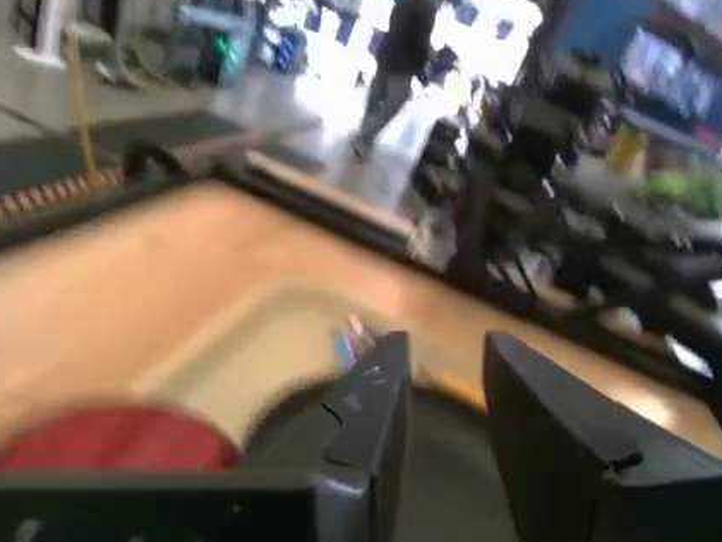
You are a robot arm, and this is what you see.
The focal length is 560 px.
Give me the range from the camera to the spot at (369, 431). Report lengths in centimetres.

6.7 cm

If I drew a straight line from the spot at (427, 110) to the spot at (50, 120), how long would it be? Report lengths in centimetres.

321.4 cm

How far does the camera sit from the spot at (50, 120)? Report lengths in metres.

2.919 m

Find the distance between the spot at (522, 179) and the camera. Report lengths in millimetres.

512 mm

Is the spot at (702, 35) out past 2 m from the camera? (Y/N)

N

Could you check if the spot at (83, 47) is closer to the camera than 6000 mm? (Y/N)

Y

